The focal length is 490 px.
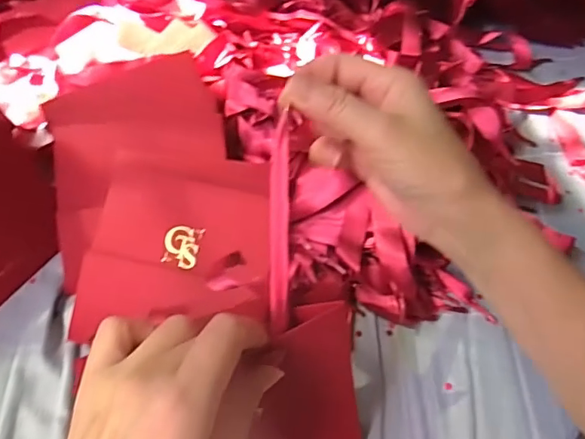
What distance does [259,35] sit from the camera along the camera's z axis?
21.01 inches

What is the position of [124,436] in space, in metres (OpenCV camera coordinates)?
(-0.064, 0.083, 0.193)

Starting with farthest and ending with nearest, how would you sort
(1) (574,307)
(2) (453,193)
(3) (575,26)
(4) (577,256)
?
(3) (575,26), (4) (577,256), (1) (574,307), (2) (453,193)

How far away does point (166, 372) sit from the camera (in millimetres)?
204

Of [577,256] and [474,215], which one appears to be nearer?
[474,215]

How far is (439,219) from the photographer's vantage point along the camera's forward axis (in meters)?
0.247

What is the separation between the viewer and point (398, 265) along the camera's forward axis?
371mm

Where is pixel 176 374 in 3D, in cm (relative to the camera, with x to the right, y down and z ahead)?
(-4.7, 6.3, 20.2)

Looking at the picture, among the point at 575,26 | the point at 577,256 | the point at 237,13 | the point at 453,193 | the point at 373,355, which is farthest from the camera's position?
the point at 575,26

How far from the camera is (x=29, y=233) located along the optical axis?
1.368ft

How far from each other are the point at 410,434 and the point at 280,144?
0.226 m

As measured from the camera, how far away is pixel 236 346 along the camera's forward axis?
21.5 centimetres

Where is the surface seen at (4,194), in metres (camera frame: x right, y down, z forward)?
(-0.224, -0.019, 0.396)

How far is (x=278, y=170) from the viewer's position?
25.4 cm

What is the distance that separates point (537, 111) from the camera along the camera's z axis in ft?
1.756

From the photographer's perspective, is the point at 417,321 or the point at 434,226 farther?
the point at 417,321

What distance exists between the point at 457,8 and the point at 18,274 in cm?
54.8

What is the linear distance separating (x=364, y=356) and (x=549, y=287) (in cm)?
16.1

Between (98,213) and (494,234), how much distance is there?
298 millimetres

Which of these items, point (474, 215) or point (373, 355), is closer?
point (474, 215)

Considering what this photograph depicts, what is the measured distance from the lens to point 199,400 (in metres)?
0.195

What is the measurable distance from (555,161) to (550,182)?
72 millimetres

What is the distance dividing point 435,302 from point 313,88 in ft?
0.749
